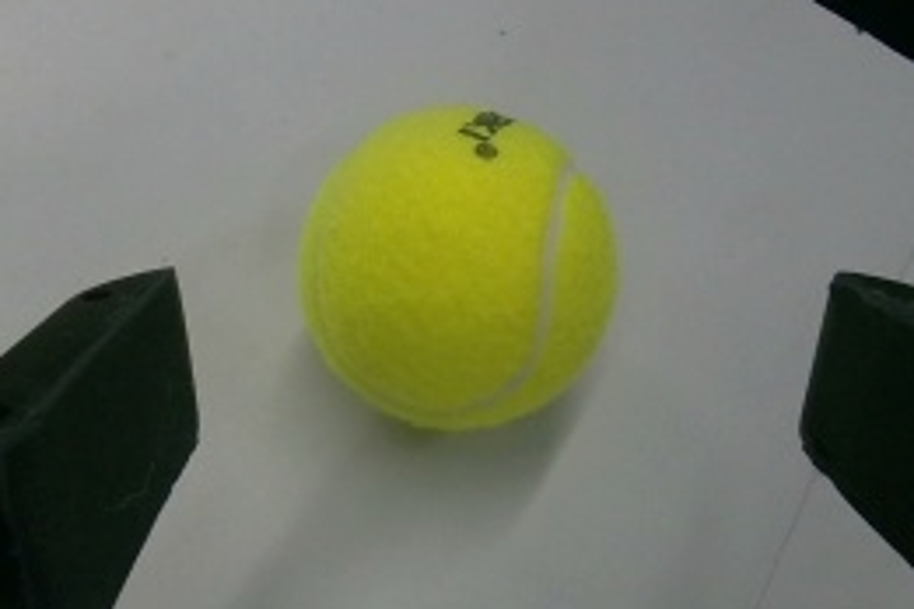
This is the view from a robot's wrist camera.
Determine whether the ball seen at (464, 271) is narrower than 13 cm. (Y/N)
Y.

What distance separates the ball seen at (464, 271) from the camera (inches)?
Somewhere near 5.2 in.

